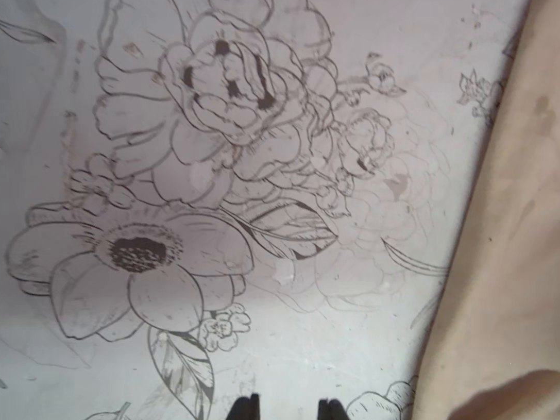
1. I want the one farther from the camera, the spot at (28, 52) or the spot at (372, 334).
The spot at (372, 334).
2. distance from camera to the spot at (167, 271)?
Approximately 15.7 centimeters.
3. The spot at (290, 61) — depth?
Approximately 16.2 centimeters.
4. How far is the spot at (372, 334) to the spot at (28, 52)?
Approximately 19.3 centimeters.
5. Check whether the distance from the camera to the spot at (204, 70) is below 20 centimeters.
Yes.
